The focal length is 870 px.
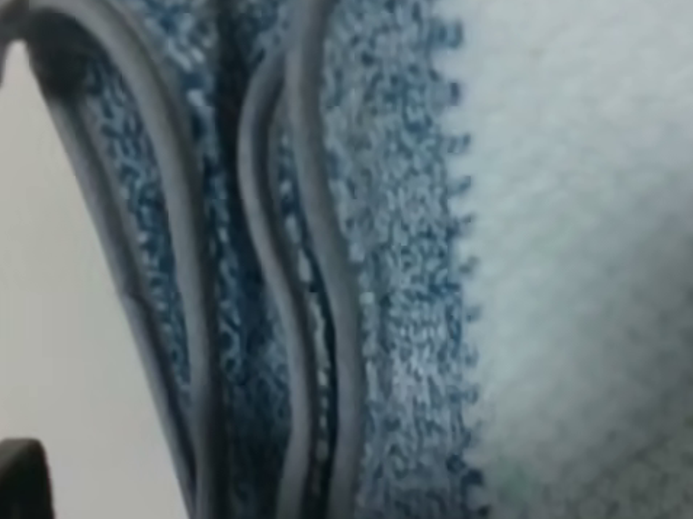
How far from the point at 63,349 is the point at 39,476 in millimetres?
107

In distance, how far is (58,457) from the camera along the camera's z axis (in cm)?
22.9

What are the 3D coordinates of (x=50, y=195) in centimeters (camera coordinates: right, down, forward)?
(-7.1, -1.5, 21.0)

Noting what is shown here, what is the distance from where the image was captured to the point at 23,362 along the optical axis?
224 millimetres

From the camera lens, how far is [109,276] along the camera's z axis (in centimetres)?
21.2

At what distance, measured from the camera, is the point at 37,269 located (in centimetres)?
21.6

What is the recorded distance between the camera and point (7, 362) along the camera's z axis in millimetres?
224

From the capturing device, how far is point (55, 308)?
0.220 metres

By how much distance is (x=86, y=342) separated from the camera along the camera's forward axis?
0.719 feet

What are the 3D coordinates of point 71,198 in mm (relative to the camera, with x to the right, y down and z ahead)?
(-65, -14, 208)

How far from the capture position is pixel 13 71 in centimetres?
19.8

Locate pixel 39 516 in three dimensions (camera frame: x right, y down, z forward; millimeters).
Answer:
(-40, 34, 115)

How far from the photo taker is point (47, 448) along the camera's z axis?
0.746 ft
